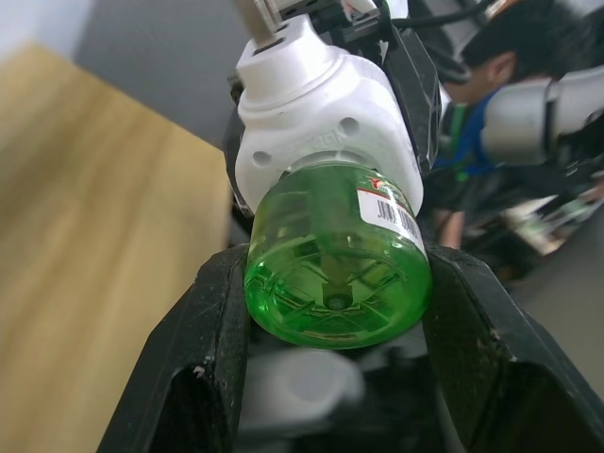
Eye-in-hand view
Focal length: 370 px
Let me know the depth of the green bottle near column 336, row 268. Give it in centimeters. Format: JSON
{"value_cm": 7.6}
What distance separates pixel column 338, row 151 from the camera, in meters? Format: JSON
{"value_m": 0.097}
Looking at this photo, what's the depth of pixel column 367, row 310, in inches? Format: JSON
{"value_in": 3.3}
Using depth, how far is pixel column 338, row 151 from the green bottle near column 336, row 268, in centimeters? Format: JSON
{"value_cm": 3.5}
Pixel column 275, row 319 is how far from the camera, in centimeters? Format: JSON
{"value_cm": 8.6}
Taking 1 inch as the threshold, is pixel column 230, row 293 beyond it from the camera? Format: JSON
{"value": true}
